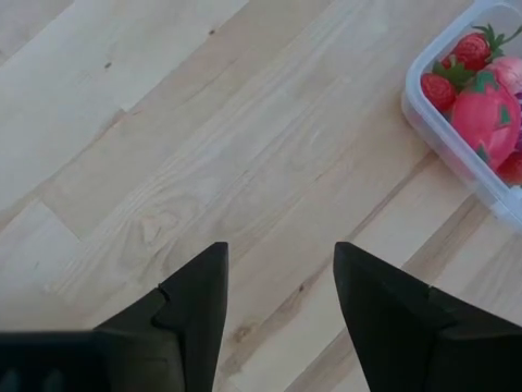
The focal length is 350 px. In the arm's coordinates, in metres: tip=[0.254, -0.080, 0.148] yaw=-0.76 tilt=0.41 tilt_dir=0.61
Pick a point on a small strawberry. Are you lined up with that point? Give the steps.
Small strawberry: pixel (518, 172)
Spot straight below the gripper: (248, 237)
Error right in the image ≈ 0.200 m
Error up in the image ≈ 0.045 m
Image right, in the arm's axes = (cos(yaw), sin(yaw)) = (cos(-0.76), sin(-0.76)) = (0.725, -0.689)
Image up, in the arm's axes = (-sin(yaw), cos(yaw)) = (0.689, 0.725)
Move = error right × image right + error up × image up = 0.200 × (0.725, -0.689) + 0.045 × (0.689, 0.725) = (0.176, -0.105) m
Goal = tip + move = (0.254, -0.080) + (0.176, -0.105) = (0.430, -0.185) m
Length of the move = √(0.176² + (-0.105)²) = 0.205 m
Lined up (within 0.02 m)? 0.205 ≥ 0.02, so no
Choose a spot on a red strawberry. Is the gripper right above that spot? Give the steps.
Red strawberry: pixel (436, 86)
Spot straight below the gripper: (248, 237)
Error right in the image ≈ 0.133 m
Error up in the image ≈ 0.106 m
Image right, in the arm's axes = (cos(yaw), sin(yaw)) = (cos(-0.76), sin(-0.76)) = (0.725, -0.689)
Image up, in the arm's axes = (-sin(yaw), cos(yaw)) = (0.689, 0.725)
Move = error right × image right + error up × image up = 0.133 × (0.725, -0.689) + 0.106 × (0.689, 0.725) = (0.169, -0.015) m
Goal = tip + move = (0.254, -0.080) + (0.169, -0.015) = (0.423, -0.095) m
Length of the move = √(0.169² + (-0.015)²) = 0.170 m
Lined up (within 0.02 m)? 0.170 ≥ 0.02, so no
